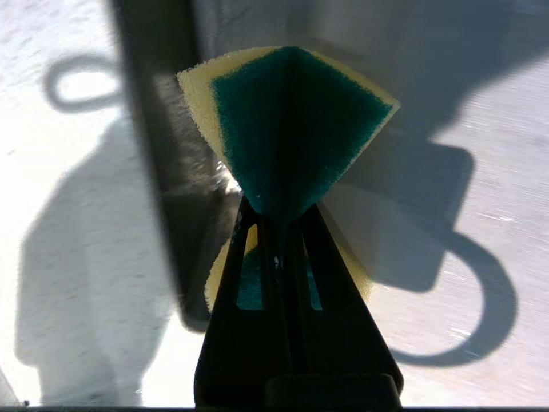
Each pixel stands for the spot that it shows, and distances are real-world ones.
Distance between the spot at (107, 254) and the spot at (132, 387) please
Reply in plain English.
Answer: Between the spot at (107, 254) and the spot at (132, 387), the distance is 5.2 in.
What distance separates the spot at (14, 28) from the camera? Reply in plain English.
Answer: The distance between the camera and the spot at (14, 28) comes out to 7.6 in.
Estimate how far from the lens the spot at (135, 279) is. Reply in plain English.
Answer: The camera sees the spot at (135, 279) at a depth of 10.1 in.
